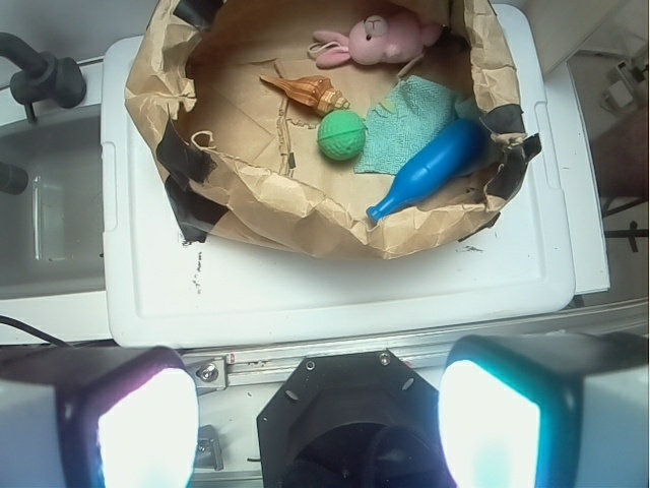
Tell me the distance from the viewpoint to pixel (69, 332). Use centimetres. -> about 33.3 centimeters
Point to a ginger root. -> This photo doesn't show any ginger root.
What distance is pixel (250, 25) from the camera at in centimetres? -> about 28.5 centimeters
